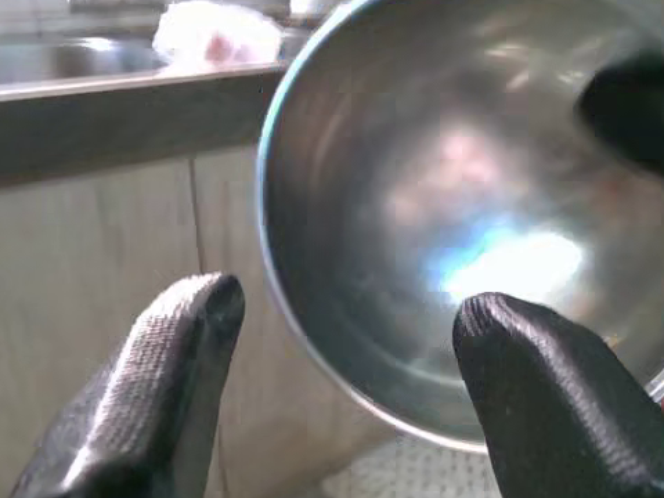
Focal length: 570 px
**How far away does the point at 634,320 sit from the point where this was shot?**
184mm

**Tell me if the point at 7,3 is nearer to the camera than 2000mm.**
yes

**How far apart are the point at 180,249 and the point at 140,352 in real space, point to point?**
663mm

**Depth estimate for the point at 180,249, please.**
711mm

